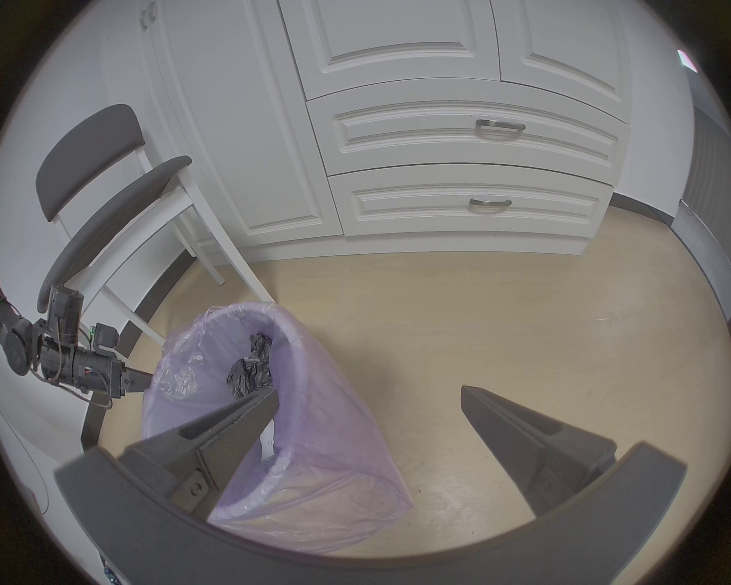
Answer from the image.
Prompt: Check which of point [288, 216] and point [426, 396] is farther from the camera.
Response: Point [288, 216]

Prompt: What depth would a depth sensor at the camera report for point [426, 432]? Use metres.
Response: 0.284 meters

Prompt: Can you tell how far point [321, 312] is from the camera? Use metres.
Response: 0.508 meters

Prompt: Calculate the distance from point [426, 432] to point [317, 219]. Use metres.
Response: 0.574 meters

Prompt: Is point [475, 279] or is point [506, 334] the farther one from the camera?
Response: Point [475, 279]

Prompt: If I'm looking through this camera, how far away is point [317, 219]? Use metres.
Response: 0.548 meters

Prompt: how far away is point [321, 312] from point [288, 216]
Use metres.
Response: 0.309 meters

